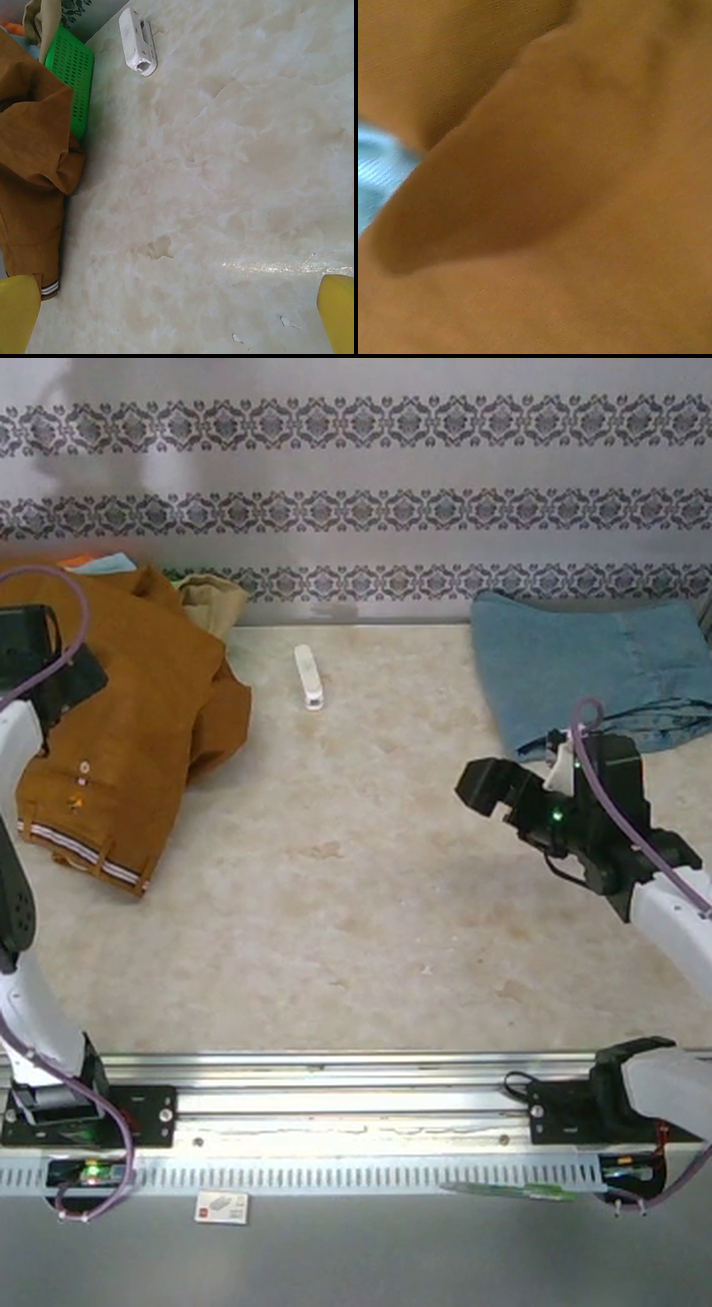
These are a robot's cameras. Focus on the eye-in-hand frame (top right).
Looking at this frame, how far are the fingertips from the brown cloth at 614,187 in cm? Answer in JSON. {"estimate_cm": 3.8}
